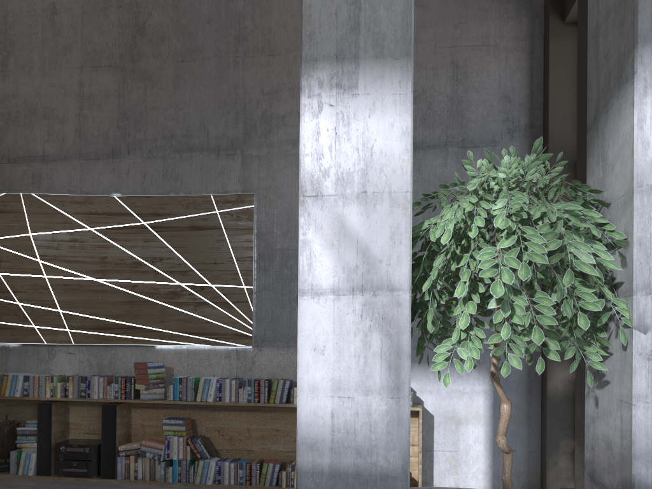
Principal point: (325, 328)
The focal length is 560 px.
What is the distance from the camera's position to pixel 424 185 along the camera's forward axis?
5330 millimetres

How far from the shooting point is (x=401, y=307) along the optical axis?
77.7 inches

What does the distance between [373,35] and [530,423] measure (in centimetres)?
411

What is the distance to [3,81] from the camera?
5917 mm

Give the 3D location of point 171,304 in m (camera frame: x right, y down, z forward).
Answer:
(-1.54, -0.25, 5.59)

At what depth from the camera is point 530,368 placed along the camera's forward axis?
17.0ft

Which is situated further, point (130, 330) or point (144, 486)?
point (130, 330)

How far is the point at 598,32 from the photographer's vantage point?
223 cm

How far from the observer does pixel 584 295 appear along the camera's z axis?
1870 millimetres

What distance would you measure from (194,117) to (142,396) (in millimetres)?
2826

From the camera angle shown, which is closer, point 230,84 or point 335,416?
point 335,416

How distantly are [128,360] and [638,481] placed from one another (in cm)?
491

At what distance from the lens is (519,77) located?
5223 mm

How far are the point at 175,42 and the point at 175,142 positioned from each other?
102 centimetres

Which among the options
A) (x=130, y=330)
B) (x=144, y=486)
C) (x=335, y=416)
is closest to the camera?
(x=335, y=416)

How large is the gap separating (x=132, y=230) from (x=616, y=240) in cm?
479

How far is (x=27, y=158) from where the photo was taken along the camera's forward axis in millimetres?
5871

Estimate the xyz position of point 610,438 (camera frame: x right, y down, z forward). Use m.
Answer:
(1.05, 0.41, 2.07)

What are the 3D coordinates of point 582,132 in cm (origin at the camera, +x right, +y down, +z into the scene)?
(189, -144, 411)

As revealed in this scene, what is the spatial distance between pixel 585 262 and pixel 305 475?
1.19 meters

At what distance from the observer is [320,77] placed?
6.63ft

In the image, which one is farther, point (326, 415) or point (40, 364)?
point (40, 364)

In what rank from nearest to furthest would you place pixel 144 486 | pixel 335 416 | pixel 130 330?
pixel 335 416
pixel 144 486
pixel 130 330
